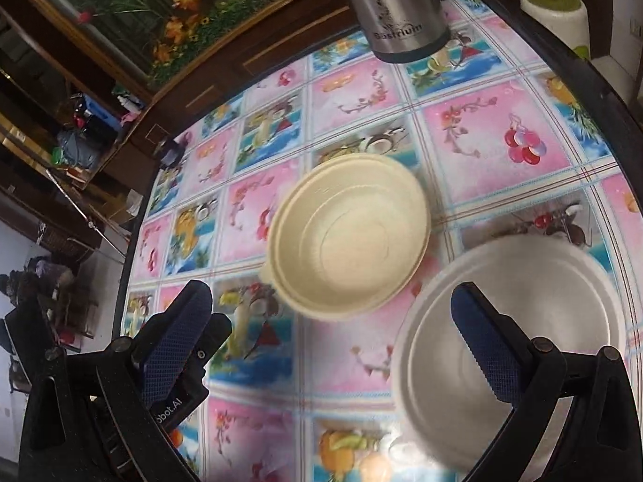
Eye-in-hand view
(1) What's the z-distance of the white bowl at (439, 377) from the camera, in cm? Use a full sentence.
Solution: The camera sees the white bowl at (439, 377) at a depth of 16.0 centimeters.
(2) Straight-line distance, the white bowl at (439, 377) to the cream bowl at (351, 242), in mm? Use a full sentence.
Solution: The 3D distance between the white bowl at (439, 377) and the cream bowl at (351, 242) comes to 148 millimeters.
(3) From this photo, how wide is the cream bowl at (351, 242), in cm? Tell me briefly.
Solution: Measured across, the cream bowl at (351, 242) comes to 14.3 centimeters.
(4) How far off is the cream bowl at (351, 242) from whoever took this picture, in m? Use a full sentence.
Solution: The distance from the camera to the cream bowl at (351, 242) is 0.272 meters.
